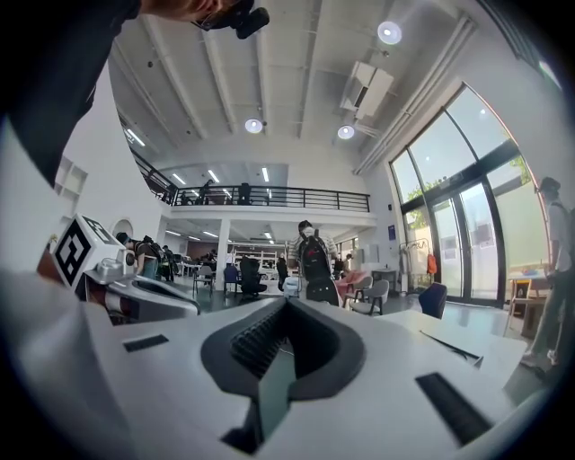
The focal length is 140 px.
Kindly provide the distance between the spot at 365,155 and the spot at 375,252.
1. 12.1 feet 2. 7.9 feet
Answer: 1
Find the distance between the spot at 172,159 and the camera.
1. 21.3 feet 2. 43.8 feet 3. 30.5 feet 4. 14.8 feet
Answer: 4
Which one's nearer, the spot at 393,251 or the spot at 365,155?
1. the spot at 393,251 2. the spot at 365,155
Answer: 1
Which sits in front relative to the camera, the spot at 375,208 or the spot at 399,289?
1. the spot at 375,208 2. the spot at 399,289
Answer: 2
How far from the spot at 393,251 is the spot at 375,208?
1. 10.2 feet 2. 19.3 feet 3. 5.4 feet 4. 2.8 feet
Answer: 3
